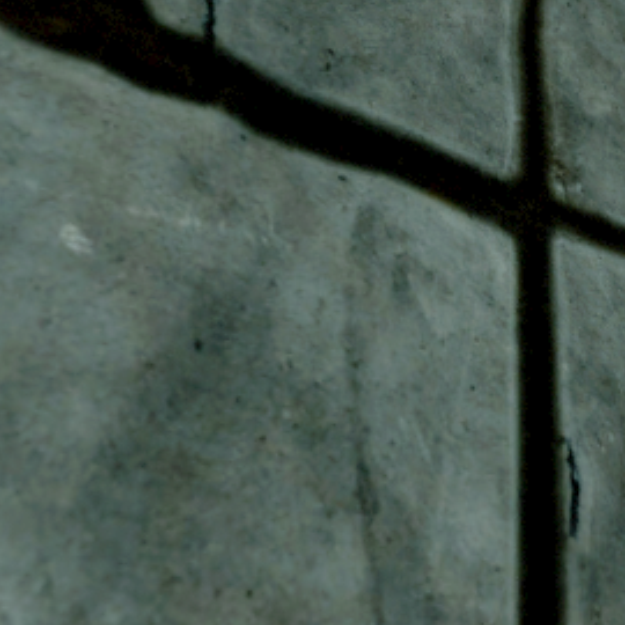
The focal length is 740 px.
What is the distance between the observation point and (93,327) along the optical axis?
616mm

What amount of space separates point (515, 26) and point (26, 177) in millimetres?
712

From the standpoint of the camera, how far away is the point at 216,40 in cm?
76

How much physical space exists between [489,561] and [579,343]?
28 centimetres

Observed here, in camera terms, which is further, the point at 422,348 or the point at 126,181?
the point at 422,348

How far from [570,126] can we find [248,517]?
69 centimetres

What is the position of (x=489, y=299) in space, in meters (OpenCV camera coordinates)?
(0.20, -0.02, 0.82)

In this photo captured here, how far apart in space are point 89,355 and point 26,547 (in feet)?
0.45

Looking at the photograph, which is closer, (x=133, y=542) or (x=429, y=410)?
(x=133, y=542)

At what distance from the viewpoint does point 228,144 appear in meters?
0.74

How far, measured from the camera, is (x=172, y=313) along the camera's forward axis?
647mm

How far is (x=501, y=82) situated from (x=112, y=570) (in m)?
0.73

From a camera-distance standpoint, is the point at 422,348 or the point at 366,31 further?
the point at 366,31

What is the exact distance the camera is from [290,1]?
2.73 feet

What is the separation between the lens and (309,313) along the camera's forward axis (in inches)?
27.6

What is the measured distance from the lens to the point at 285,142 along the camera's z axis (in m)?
0.78

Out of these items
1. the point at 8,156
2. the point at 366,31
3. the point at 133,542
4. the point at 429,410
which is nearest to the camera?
the point at 133,542

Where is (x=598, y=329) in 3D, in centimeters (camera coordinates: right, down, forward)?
(35, 2, 87)

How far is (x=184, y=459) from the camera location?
24.6 inches

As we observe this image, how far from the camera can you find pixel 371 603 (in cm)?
65

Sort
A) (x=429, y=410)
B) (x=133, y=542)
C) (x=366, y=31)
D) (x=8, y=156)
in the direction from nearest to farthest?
(x=133, y=542)
(x=8, y=156)
(x=429, y=410)
(x=366, y=31)

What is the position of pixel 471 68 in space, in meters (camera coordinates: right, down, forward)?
(0.21, -0.33, 0.94)

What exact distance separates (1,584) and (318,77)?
1.82 feet
